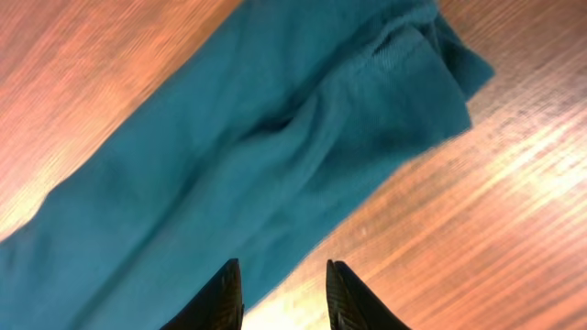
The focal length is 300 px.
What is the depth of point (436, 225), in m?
0.202
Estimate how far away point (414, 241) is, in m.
0.206
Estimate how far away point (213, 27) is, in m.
0.183
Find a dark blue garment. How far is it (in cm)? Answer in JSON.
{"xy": [325, 87], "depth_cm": 18.2}
